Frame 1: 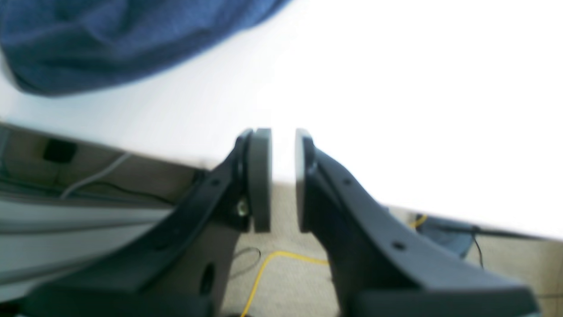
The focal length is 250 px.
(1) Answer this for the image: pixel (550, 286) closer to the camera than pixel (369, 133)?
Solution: no
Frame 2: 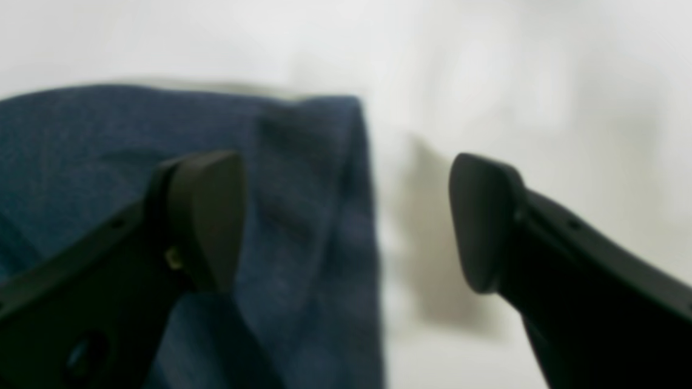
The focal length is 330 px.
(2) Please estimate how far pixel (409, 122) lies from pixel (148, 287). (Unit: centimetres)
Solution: approx. 12.5 cm
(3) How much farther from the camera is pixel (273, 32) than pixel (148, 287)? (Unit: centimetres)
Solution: approx. 10.6 cm
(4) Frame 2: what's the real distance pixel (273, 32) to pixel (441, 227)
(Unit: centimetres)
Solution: approx. 13.2 cm
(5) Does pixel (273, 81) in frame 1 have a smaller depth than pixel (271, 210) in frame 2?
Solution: no
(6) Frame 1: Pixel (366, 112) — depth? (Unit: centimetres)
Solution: approx. 20.0 cm
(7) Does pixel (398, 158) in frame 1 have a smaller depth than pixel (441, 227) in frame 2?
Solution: no
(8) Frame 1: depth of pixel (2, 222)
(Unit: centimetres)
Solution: approx. 12.8 cm
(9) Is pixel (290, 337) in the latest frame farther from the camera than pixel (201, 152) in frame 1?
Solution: no
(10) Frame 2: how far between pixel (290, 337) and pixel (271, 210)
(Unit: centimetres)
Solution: approx. 5.4 cm
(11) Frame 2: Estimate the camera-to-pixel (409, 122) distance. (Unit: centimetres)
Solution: approx. 15.7 cm
